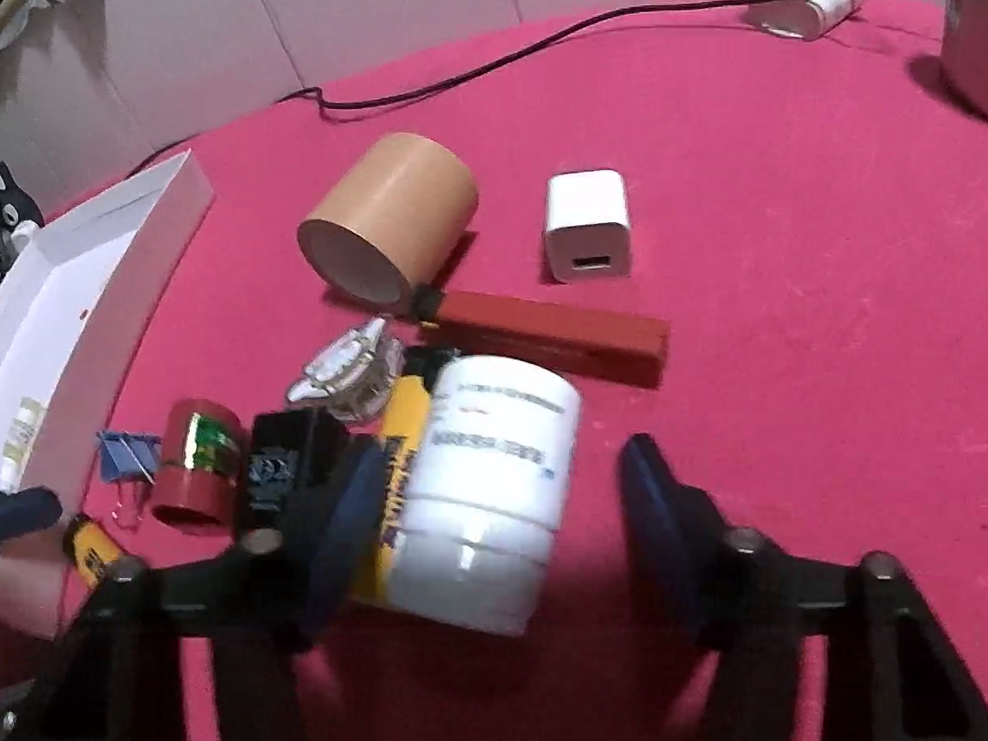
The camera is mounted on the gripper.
Moving the white bottle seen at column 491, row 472 toward the brown cardboard tube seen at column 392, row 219: up or down, as seen in the picture?
Up

To reach where the brown cardboard tube sits, must the white bottle move closer to the camera or farther from the camera?
Farther

Does the white bottle have a width larger than 0.077 metres?
Nope

